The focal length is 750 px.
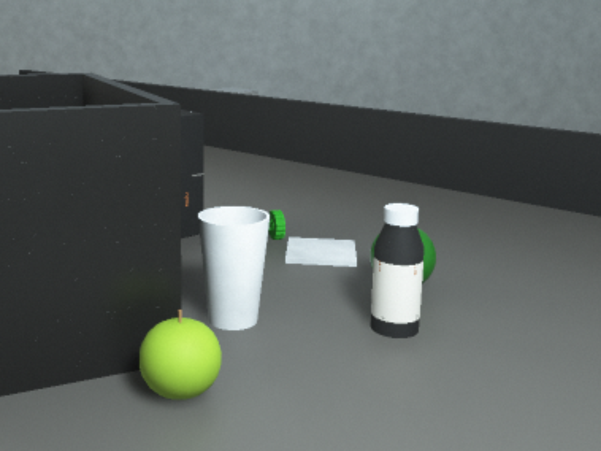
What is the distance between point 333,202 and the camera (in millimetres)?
1173

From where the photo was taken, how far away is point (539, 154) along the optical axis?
3.859 ft

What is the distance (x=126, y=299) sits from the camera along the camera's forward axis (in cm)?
59.9

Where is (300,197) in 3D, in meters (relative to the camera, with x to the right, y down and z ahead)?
(0.000, -0.044, 1.195)

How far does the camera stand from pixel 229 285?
2.259 feet

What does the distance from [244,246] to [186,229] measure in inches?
12.13

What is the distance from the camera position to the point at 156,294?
2.005 feet

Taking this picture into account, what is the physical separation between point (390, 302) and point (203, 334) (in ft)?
0.66

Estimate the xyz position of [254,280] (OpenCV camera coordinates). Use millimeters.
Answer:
(-43, 51, 697)

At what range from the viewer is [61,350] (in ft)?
1.92

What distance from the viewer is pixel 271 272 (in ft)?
2.82

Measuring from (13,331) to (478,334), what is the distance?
0.42 metres

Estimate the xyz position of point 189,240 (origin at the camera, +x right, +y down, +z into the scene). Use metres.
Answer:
(-0.143, 0.020, 0.961)

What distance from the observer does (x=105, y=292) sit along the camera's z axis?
58.9 cm

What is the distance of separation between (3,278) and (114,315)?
0.309ft

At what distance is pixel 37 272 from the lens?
55.8cm
